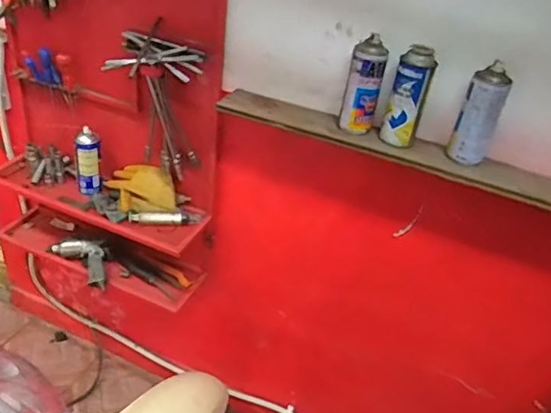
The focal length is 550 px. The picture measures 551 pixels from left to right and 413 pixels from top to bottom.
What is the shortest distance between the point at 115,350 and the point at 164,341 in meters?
0.233

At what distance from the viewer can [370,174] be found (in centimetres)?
109.7

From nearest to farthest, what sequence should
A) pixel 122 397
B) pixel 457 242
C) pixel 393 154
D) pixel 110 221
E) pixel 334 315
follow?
pixel 393 154 → pixel 457 242 → pixel 110 221 → pixel 334 315 → pixel 122 397

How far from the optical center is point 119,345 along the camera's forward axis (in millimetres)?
1802

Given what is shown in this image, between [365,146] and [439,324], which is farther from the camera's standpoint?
[439,324]

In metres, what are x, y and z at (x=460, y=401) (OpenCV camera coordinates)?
(0.452, 0.477, 1.383)

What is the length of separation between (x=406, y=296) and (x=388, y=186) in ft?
1.091

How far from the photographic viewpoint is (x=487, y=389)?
132.4cm

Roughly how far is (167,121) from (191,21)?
0.220 meters

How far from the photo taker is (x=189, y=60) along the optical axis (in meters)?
1.101

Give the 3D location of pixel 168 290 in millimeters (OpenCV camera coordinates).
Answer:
(-281, 219, 1429)

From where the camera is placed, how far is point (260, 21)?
1.122 meters

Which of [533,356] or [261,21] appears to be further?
[533,356]

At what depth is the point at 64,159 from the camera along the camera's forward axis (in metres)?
1.441

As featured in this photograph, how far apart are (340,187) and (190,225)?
0.378 meters

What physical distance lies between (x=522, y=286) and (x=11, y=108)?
132.5 centimetres

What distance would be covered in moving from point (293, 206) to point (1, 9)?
2.676 ft

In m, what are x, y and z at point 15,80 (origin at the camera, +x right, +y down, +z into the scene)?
(-0.679, -0.328, 1.395)

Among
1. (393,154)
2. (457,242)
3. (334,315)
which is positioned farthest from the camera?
(334,315)

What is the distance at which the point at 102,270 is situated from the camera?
1409mm

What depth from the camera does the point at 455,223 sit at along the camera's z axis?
1.113 meters

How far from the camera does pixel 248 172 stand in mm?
1247
